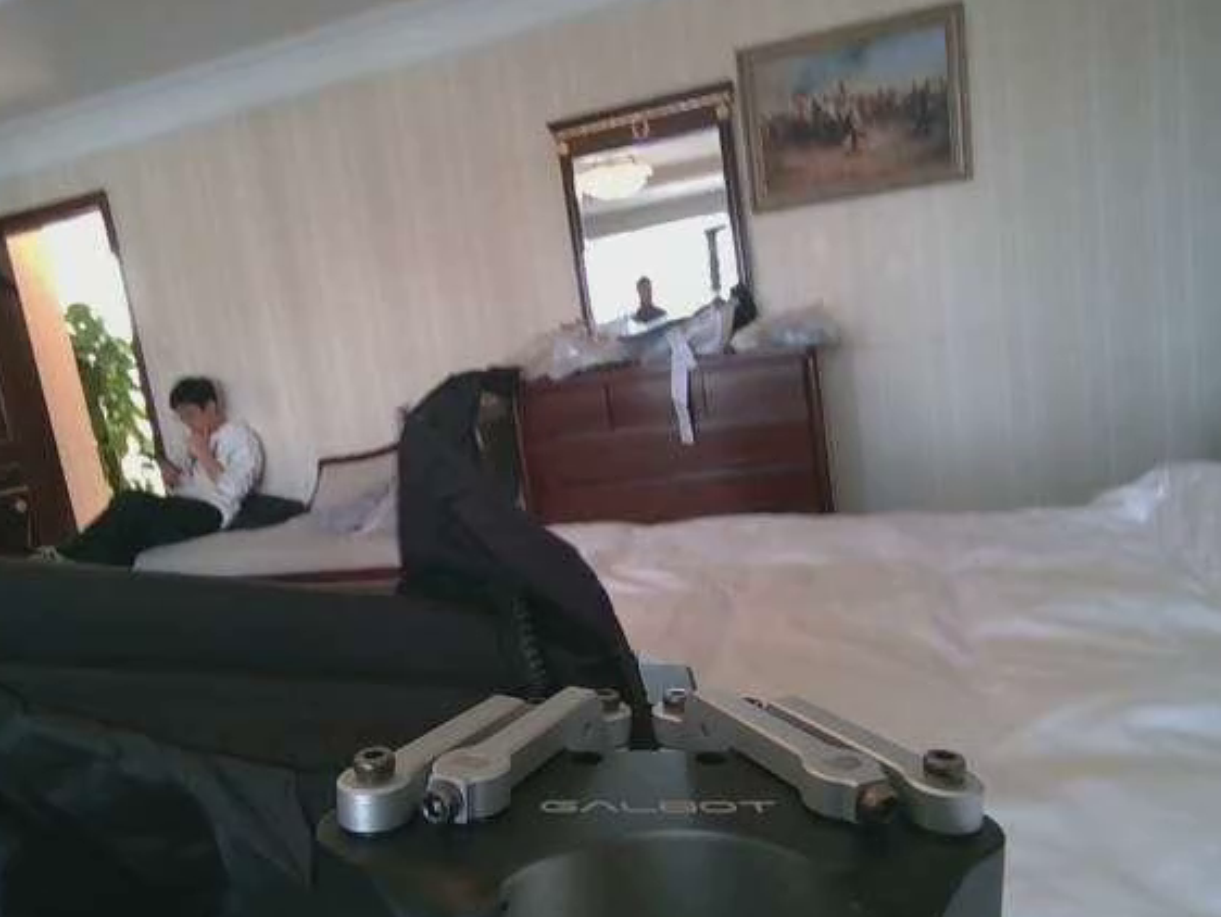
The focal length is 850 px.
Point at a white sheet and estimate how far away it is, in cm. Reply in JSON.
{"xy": [1098, 650], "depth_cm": 86.7}
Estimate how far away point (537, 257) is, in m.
3.630
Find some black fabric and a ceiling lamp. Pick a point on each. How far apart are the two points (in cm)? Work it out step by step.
Black fabric: at (142, 520), depth ≈ 361.4 cm
Ceiling lamp: at (613, 181), depth ≈ 343.7 cm
Offset in the image plane ≈ 243.7 cm
Depth offset = 361.4 − 343.7 = 17.7 cm
Total distance = √(offset in the image plane² + depth offset²) = √(243.7² + 17.7²) = 244.3 cm
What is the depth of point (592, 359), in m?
3.221
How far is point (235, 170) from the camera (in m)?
3.951
